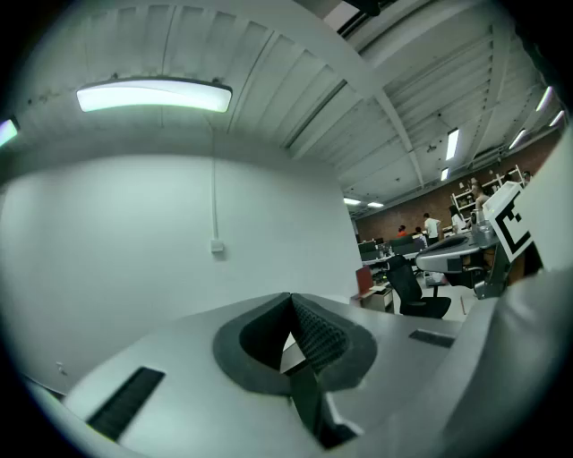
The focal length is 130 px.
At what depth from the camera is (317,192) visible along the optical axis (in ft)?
6.02

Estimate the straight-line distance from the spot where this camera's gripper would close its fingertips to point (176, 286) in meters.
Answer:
1.05

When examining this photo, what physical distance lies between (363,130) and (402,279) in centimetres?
220.1

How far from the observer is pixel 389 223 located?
15.534 ft

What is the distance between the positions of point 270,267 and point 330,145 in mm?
1999

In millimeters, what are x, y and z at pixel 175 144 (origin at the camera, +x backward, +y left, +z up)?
(-932, 1062, 784)

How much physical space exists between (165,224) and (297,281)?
1.23 m

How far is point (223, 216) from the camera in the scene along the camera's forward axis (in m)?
1.05

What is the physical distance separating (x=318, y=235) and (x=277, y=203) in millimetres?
629

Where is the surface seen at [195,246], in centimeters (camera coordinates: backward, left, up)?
(-87.3, 68.3, -14.1)

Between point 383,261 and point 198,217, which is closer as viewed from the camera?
point 198,217

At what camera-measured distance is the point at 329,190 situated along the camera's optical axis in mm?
2039

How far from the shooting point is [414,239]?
2715mm

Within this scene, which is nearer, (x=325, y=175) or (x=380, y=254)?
(x=325, y=175)

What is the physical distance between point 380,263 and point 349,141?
11.132 feet

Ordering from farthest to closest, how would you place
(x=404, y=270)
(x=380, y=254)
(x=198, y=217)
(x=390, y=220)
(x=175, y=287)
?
(x=390, y=220) > (x=380, y=254) > (x=404, y=270) > (x=198, y=217) > (x=175, y=287)

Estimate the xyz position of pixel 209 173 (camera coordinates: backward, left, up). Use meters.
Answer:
(-1.067, 0.716, 0.490)

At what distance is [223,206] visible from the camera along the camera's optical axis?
1.07 m

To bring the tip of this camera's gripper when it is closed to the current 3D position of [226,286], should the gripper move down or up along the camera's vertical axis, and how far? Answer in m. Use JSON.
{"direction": "down", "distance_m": 0.396}

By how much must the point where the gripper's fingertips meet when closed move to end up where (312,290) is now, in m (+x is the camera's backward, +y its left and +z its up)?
(-1.216, -0.237, -0.609)

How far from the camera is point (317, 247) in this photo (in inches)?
60.69

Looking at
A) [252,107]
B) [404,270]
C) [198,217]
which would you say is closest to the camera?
[198,217]

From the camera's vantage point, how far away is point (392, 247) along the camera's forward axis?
124.58 inches

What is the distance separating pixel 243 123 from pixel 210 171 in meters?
0.70

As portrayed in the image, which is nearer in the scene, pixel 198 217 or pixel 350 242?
pixel 198 217

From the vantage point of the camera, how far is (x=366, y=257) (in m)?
3.59

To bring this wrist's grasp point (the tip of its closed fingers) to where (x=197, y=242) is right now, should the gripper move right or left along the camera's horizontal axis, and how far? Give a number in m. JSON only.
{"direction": "left", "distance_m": 0.684}
